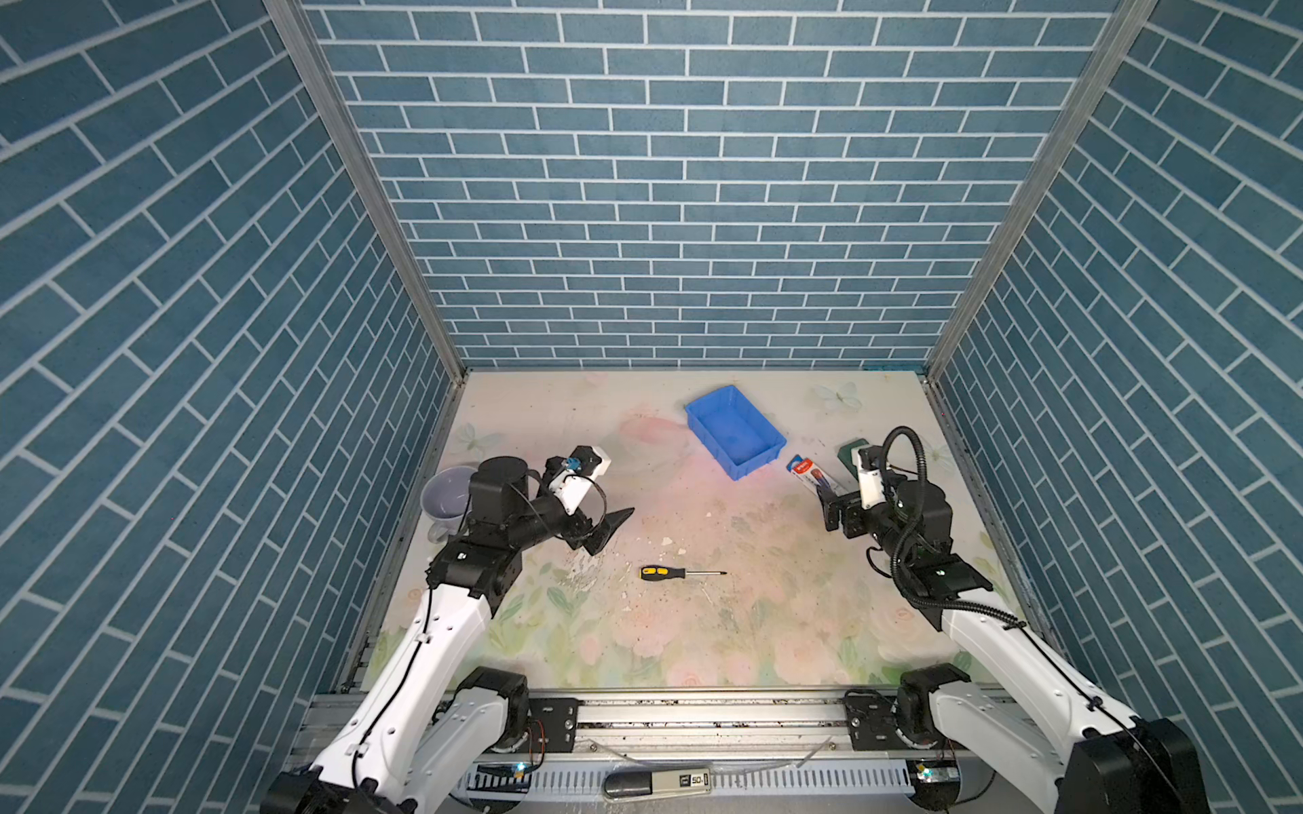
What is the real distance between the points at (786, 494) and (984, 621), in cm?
49.2
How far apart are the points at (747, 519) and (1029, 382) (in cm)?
58.9
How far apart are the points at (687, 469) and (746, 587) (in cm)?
27.3
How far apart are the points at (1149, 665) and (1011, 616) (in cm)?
38.2
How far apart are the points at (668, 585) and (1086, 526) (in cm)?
69.4
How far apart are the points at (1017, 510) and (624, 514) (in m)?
0.793
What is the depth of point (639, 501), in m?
1.007
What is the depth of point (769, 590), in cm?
89.5
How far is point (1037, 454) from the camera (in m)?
0.922
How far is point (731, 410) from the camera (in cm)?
114.4
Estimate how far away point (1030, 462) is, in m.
0.935
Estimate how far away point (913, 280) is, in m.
1.094
